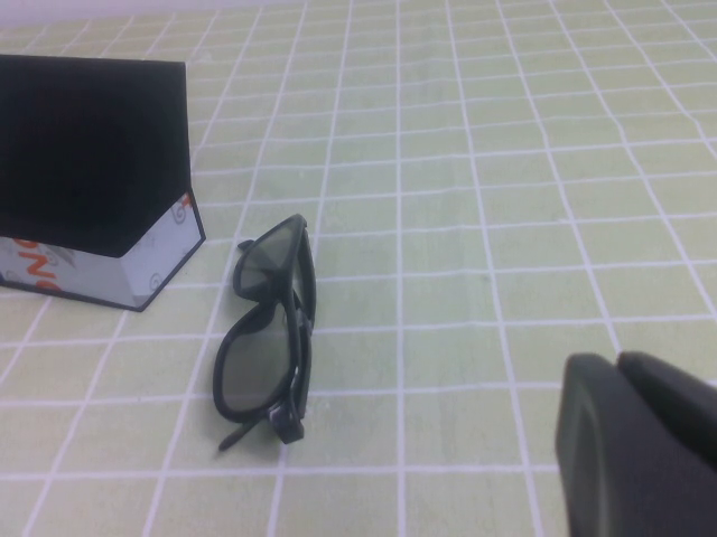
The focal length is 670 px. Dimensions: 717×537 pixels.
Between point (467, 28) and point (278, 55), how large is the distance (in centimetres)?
16.4

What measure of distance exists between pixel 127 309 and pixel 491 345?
18.7 centimetres

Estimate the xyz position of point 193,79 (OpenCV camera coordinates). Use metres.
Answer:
(-0.130, -0.164, 0.565)

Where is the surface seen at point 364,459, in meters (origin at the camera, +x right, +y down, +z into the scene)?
(0.006, 0.074, 0.270)

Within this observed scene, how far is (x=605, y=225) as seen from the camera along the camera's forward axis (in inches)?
14.41

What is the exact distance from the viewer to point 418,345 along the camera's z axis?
31.4 cm

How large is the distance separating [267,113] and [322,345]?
24.4 centimetres

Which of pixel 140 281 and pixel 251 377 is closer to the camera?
pixel 251 377

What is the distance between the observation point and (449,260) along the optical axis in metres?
0.36

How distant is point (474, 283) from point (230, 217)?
15.6cm

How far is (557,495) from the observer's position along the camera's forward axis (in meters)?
0.25

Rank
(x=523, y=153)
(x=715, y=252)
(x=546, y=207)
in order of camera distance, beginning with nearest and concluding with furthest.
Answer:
(x=715, y=252), (x=546, y=207), (x=523, y=153)

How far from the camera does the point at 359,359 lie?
31.2 centimetres

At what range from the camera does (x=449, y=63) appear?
53.5 centimetres

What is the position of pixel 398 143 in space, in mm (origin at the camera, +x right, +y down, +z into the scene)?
(33, -89, 452)

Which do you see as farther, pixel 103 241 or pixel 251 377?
pixel 103 241

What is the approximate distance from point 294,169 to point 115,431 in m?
0.21

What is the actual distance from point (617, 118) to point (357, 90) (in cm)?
18.8

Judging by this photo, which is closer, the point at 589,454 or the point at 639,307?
the point at 589,454

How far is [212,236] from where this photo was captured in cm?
39.6

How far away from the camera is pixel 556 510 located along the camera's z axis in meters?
0.25

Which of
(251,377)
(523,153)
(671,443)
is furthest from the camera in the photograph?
(523,153)

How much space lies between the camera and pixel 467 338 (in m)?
0.31
